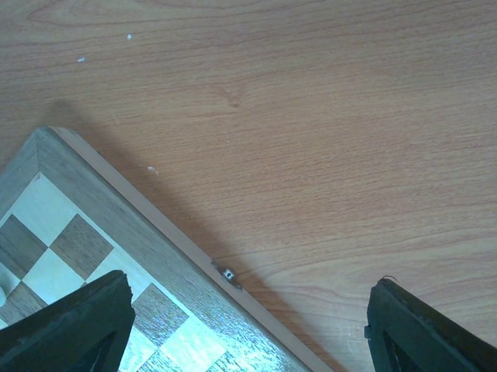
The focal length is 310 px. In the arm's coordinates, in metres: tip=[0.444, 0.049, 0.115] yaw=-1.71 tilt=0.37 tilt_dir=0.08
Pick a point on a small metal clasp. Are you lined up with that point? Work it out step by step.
Small metal clasp: at (227, 273)
Spot straight below the gripper: (266, 224)
Gap right in the image ~ -0.025 m
Gap up in the image ~ -0.032 m
Image right, in the arm's axes = (cos(yaw), sin(yaw)) = (cos(-1.71), sin(-1.71)) = (-0.139, -0.990)
Image up, in the arm's axes = (-sin(yaw), cos(yaw)) = (0.990, -0.139)
Move = gap right * image right + gap up * image up = -0.025 * (-0.139, -0.990) + (-0.032) * (0.990, -0.139) = (-0.028, 0.029) m
Goal = tip + move = (0.444, 0.049) + (-0.028, 0.029) = (0.416, 0.078) m
Distance to move = sqrt((-0.028)**2 + 0.029**2) = 0.040 m
Lined up (within 0.02 m)? 0.040 >= 0.02, so no
